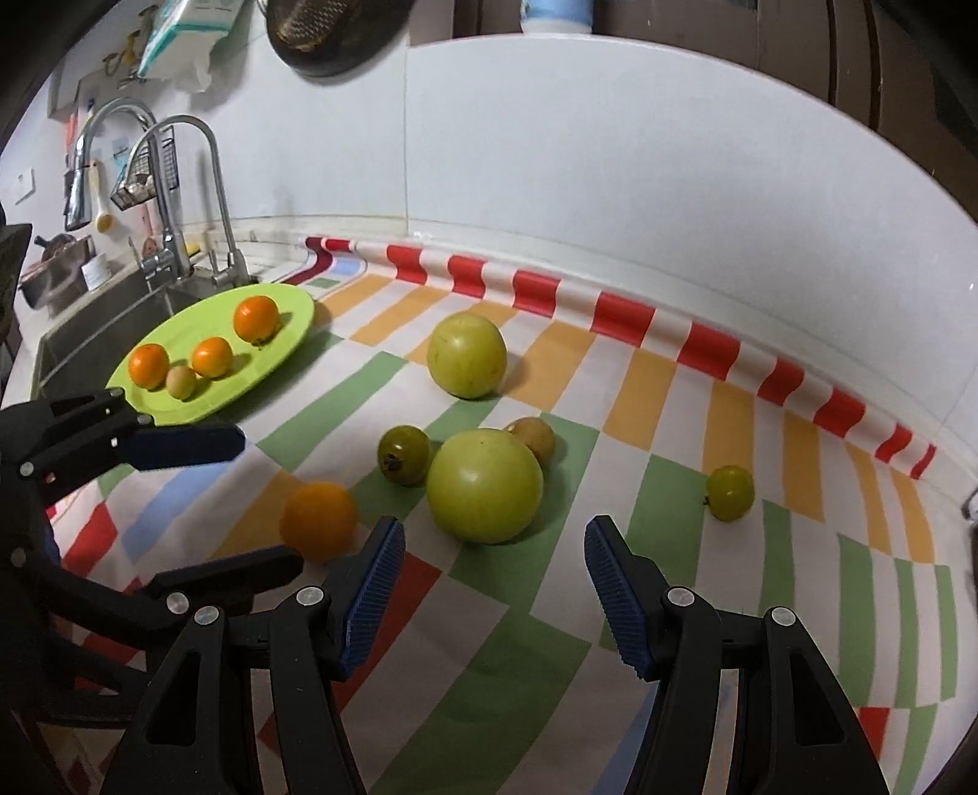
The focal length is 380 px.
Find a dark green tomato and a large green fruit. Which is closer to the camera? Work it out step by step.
Dark green tomato: pixel (404, 454), depth ≈ 16.9 cm
Large green fruit: pixel (485, 485), depth ≈ 14.1 cm
Comparison: 14.1 < 16.9
Answer: large green fruit
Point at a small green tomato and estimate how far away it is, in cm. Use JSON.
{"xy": [729, 493], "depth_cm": 16.2}
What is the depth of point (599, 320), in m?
0.288
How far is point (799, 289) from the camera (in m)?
0.205
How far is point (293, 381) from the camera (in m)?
0.238
